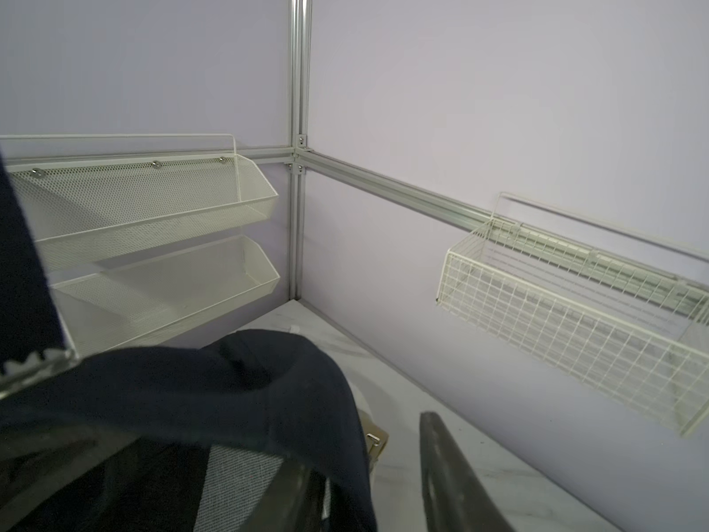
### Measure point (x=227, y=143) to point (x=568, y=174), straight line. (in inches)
~23.6 inches.

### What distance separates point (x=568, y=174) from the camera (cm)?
~38.4 centimetres.

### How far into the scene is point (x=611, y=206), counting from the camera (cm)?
~36.3 centimetres.

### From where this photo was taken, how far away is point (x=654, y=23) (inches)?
~11.6 inches.

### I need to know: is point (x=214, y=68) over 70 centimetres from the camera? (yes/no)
No.

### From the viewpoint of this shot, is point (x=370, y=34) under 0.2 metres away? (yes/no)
No.

